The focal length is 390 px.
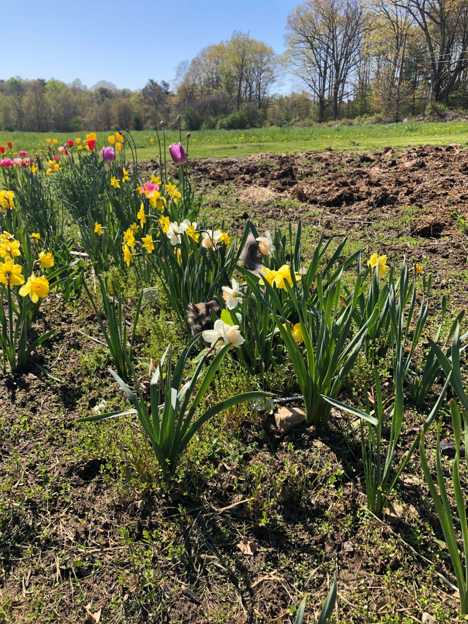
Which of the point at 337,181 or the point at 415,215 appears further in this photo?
the point at 337,181

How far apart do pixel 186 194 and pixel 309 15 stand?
40510 mm

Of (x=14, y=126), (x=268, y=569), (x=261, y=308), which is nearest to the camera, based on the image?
(x=268, y=569)

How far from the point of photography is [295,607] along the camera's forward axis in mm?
1180

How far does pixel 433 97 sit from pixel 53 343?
3109 cm

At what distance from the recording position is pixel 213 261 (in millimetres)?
2492

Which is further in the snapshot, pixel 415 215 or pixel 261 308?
pixel 415 215

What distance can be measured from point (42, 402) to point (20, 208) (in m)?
3.17

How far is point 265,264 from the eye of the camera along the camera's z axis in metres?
2.23

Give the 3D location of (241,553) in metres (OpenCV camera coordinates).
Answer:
(0.03, 0.85, 1.37)

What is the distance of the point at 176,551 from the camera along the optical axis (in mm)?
1357

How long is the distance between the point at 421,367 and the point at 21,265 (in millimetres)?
2814

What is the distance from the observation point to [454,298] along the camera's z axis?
9.13 ft

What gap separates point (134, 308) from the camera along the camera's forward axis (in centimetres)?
306

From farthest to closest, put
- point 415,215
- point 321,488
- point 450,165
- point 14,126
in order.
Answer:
1. point 14,126
2. point 450,165
3. point 415,215
4. point 321,488

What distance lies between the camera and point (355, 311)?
1.99 meters

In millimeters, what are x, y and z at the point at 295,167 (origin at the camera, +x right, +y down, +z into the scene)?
(1091, -2557, 6859)

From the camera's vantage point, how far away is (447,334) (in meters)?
2.36

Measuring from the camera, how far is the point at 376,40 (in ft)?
98.4

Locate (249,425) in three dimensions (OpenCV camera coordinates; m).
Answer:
(0.08, 0.55, 1.90)

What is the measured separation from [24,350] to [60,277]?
106 centimetres

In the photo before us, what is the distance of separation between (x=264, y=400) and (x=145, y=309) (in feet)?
4.50
